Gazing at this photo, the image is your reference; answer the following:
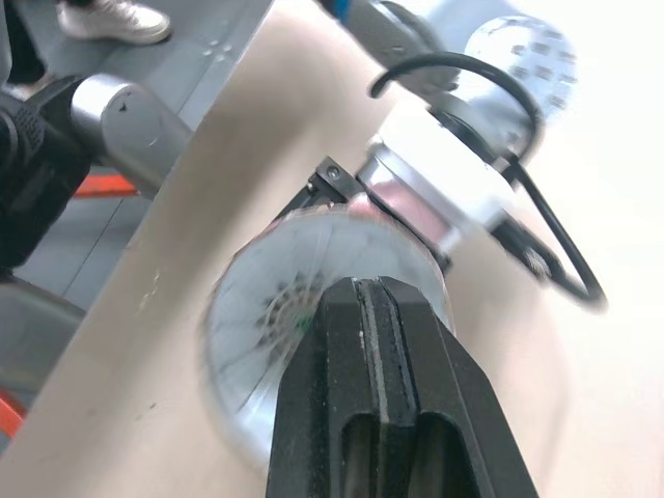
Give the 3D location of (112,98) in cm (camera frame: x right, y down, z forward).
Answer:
(-18.8, -13.2, 34.4)

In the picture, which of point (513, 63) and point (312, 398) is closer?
point (312, 398)

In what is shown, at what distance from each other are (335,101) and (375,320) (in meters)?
0.248

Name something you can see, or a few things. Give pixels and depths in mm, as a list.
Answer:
- pale round lid (259, 332): 126 mm

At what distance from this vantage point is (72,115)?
344 mm

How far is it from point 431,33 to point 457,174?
8.7 centimetres

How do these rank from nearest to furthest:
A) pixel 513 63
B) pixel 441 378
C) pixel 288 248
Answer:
pixel 441 378 → pixel 288 248 → pixel 513 63

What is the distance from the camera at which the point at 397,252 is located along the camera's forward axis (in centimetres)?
11.9

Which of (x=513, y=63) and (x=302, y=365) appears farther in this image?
(x=513, y=63)

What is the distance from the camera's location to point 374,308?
0.241 feet

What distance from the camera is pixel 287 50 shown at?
291 millimetres

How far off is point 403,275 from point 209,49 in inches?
41.79

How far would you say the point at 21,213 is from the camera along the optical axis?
0.322 meters

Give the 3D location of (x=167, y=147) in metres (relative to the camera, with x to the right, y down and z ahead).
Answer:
(-0.163, -0.103, 0.399)

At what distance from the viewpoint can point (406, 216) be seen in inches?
5.67

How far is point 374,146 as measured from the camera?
15.0 centimetres

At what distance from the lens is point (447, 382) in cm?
6.1

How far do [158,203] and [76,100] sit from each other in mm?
182
